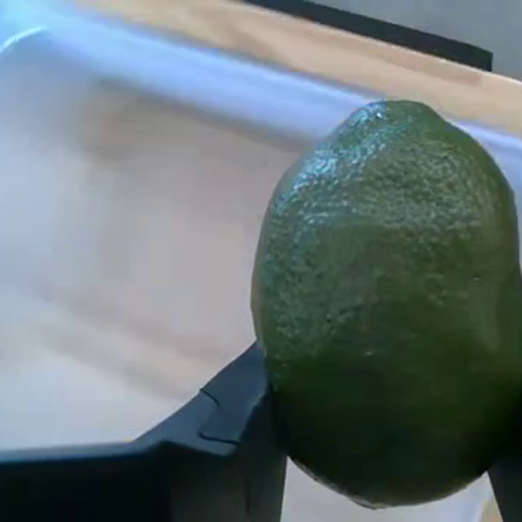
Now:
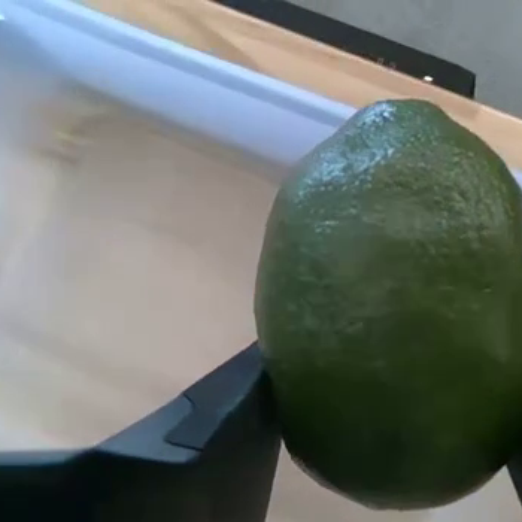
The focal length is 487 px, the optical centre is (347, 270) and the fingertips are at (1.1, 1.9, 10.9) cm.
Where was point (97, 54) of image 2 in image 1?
[135, 59]
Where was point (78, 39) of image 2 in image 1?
[113, 49]
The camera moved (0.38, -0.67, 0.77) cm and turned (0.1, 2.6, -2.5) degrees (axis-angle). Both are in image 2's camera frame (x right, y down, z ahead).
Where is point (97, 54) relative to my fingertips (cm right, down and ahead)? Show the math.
Same point in image 1: (135, 59)
Lens distortion: small
Without the rotation = (135, 59) rotated by (-0.1, -2.6, 2.5) degrees = (118, 46)
Disparity in x = 118 - 97 = 21 px
Pixels from centre = 118 - 347 = -229 px
Depth = (focal length · move right - pixels from centre · move ahead) / disparity = (487 · 0.38 - (-229) · 0.77) / 21 = (185.06 - (-176.33)) / 21 = 361.39 / 21 = 17.2 cm
Right of the camera ≈ -9.0 cm
Down from the camera ≈ -7.7 cm
Offset = (right, down, depth) - fingertips = (-9.0, -7.7, 17.2) - (1.1, 1.9, 10.9) = (-10.1, -9.6, 6.3) cm
Would closing now pinch that exact spot? no
